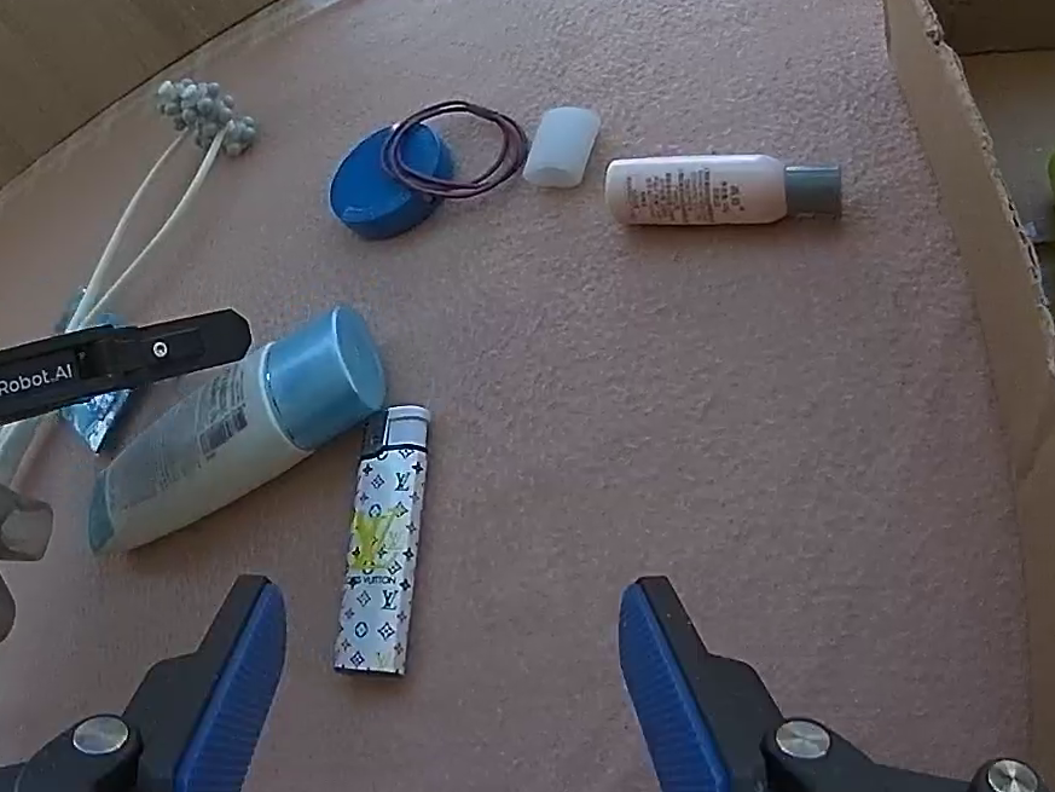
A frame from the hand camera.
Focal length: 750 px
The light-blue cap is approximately 3.8 cm in width.
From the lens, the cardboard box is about 16.0 cm away.
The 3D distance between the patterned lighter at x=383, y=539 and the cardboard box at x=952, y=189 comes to 19.0 cm.
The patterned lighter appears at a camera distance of 21.5 cm.
